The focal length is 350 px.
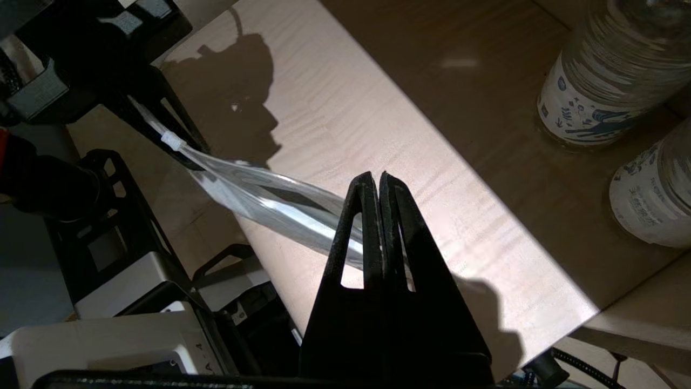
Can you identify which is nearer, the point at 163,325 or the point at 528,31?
the point at 528,31

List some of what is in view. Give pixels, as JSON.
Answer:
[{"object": "bag", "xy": [254, 197]}]

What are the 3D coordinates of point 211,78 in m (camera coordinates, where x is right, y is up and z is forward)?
(-0.152, 0.128, 0.394)

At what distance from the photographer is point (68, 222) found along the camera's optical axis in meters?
0.545

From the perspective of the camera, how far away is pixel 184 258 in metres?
1.213

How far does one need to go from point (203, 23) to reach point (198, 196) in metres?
0.955

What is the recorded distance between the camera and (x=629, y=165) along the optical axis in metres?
0.233

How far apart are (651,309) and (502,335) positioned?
9.3cm

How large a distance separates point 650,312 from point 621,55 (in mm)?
148

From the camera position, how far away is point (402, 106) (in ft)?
1.087

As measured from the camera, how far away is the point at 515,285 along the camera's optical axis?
26.7 centimetres

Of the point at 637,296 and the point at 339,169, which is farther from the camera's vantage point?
the point at 339,169

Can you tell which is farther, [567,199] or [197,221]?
[197,221]

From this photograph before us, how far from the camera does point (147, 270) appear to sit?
0.499 metres

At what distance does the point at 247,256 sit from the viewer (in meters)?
0.897

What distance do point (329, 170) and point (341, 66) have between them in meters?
0.113

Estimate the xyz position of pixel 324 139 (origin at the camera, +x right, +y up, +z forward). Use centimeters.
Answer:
(-2.1, 5.1, 34.0)

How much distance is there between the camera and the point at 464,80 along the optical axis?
1.064ft
